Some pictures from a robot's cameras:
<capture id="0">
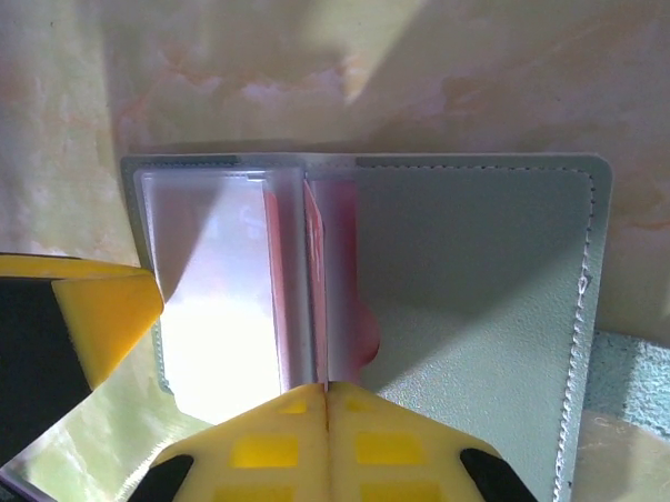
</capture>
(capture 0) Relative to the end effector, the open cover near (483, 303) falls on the right.
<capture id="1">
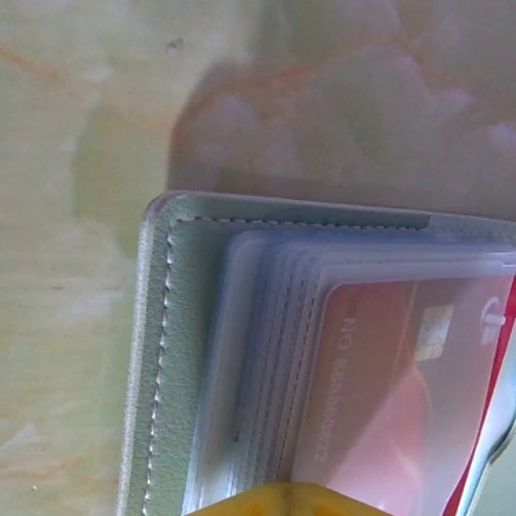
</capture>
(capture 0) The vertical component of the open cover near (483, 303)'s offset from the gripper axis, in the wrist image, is 1 centimetre up.
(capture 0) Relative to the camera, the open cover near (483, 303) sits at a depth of 11 centimetres.
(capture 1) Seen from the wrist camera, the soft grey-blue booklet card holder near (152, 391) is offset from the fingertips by 2 centimetres left.
